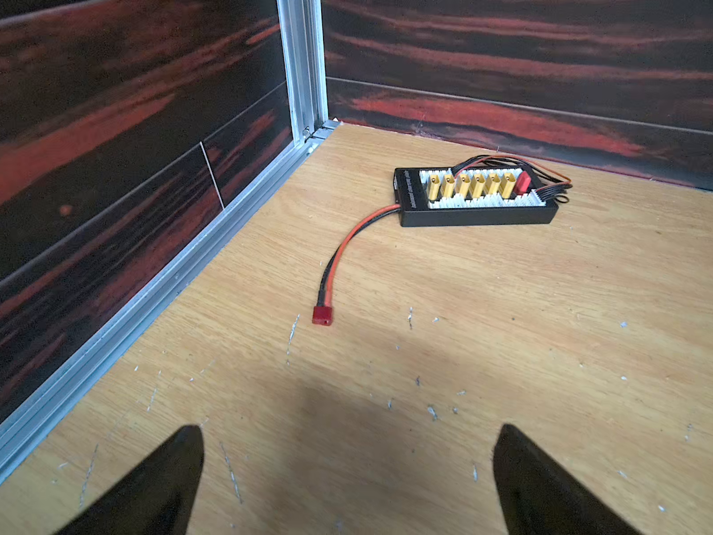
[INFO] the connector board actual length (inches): 5.1
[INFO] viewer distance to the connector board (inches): 11.2
